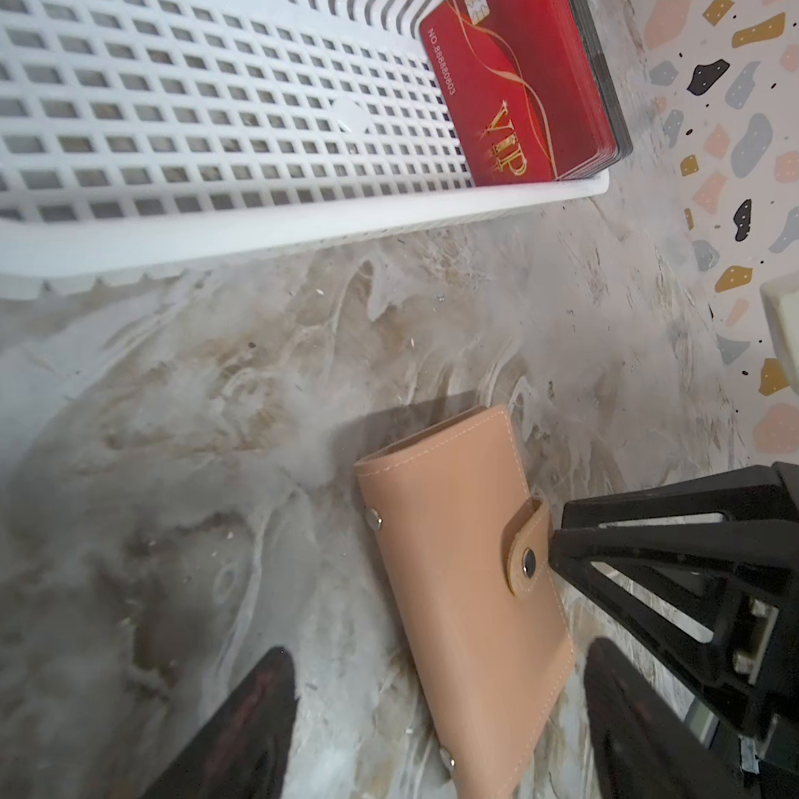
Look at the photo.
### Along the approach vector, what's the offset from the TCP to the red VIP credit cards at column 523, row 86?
About 16.8 centimeters.

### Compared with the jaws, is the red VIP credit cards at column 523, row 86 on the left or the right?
Right.

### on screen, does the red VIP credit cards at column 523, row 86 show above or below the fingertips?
Above.

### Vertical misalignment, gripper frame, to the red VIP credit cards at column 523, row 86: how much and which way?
Up: 11.3 centimeters.

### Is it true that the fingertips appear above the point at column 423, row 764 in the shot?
Yes.

